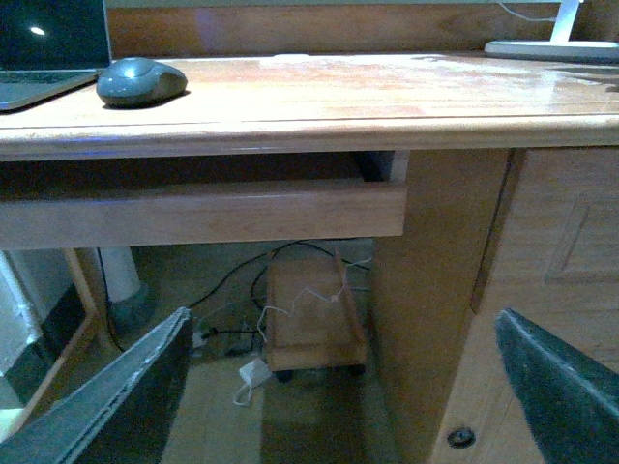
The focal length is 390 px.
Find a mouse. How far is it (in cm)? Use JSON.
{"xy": [140, 81], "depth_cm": 33.3}
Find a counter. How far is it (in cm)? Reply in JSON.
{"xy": [387, 97], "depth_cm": 38.7}
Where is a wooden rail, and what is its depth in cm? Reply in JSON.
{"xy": [204, 214], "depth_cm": 33.4}
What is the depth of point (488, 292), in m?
0.426
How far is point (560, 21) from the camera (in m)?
0.658
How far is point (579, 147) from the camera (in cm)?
33.5
